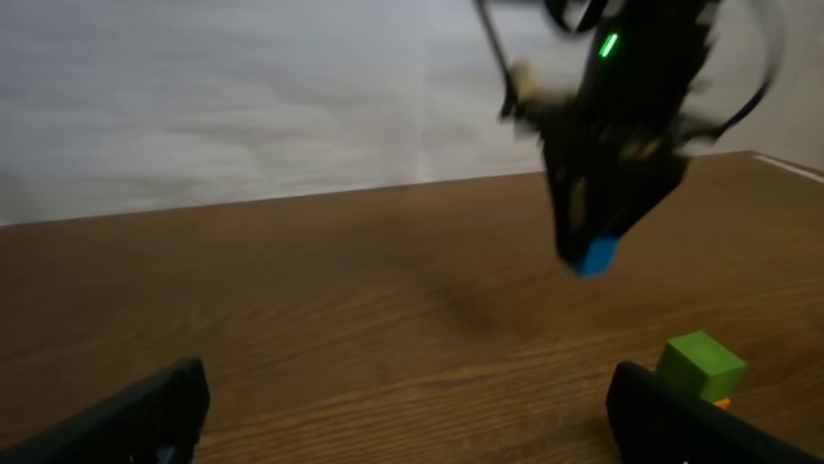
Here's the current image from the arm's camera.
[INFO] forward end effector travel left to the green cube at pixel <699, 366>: 0.094 m
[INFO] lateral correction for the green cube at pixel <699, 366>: right
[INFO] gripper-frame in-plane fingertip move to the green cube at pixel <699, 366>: right: 0.143 m, then down: 0.078 m
